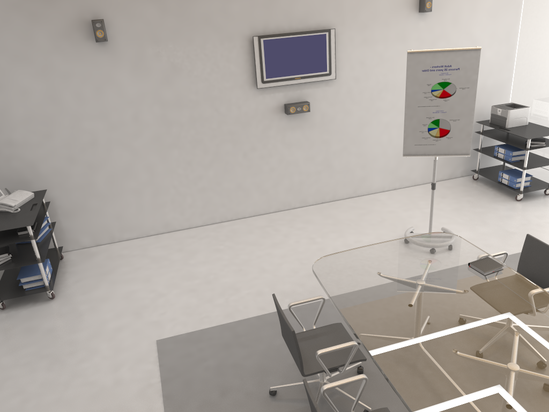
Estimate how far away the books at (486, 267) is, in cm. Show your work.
Opposite edges: (468, 264), (503, 266)
Real size ≈ 25.7 cm
Size in the image = √((503 - 468)² + (266 - 264)²) = 35 px
Focal length ≈ 480 px
Depth = focal length × real size / size in the image = 480 × 25.7 / 35 = 352.5 cm
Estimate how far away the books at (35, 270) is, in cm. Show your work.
Opposite edges: (17, 278), (51, 266)
Real size ≈ 36.4 cm
Size in the image = √((51 - 17)² + (278 - 266)²) = 36 px
Depth = focal length × real size / size in the image = 480 × 36.4 / 36 = 485.3 cm
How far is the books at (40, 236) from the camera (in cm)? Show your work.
Opposite edges: (17, 243), (49, 223)
Real size ≈ 40.8 cm
Size in the image = √((49 - 17)² + (243 - 223)²) = 38 px
Depth = focal length × real size / size in the image = 480 × 40.8 / 38 = 515.4 cm
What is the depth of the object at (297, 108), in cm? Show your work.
Opposite edges: (284, 109), (310, 106)
Real size ≈ 31.4 cm
Size in the image = √((310 - 284)² + (109 - 106)²) = 26 px
Depth = focal length × real size / size in the image = 480 × 31.4 / 26 = 579.7 cm
